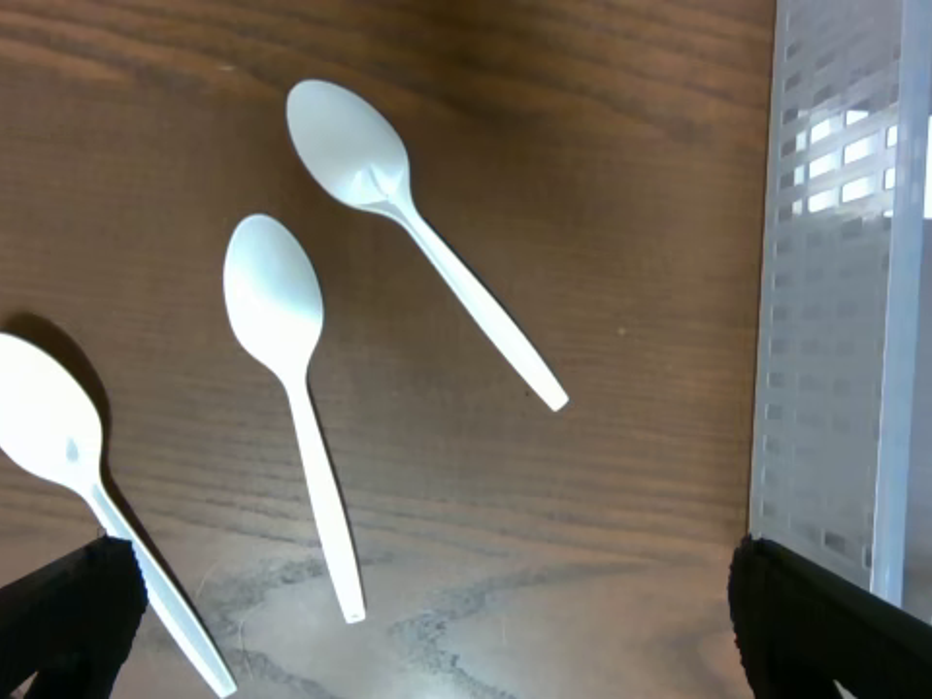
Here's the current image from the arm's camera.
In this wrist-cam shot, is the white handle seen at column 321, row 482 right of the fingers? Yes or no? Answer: no
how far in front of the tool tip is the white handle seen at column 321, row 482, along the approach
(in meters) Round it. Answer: 0.14 m
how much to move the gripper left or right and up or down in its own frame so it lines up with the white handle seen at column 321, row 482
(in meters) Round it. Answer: 0.04 m to the left, 0.09 m down
